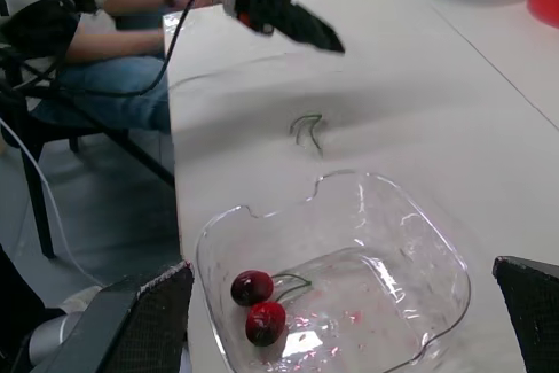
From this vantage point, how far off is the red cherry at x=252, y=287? roughly 33.5 centimetres
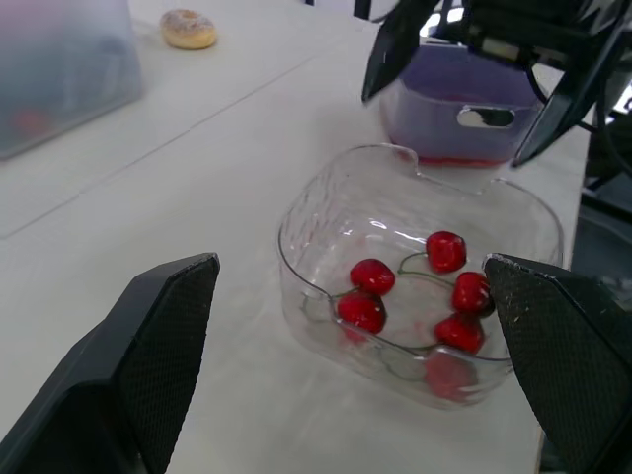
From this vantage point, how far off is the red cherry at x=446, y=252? roughly 29.4 centimetres
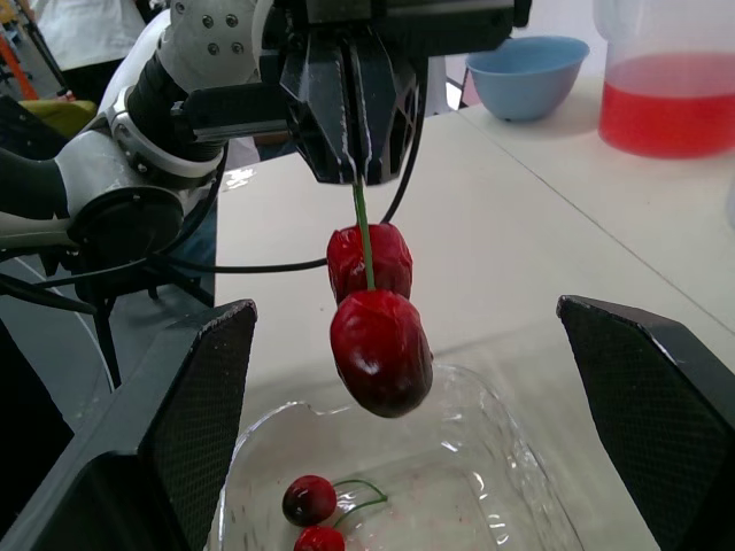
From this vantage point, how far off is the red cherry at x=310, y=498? roughly 26.2 centimetres
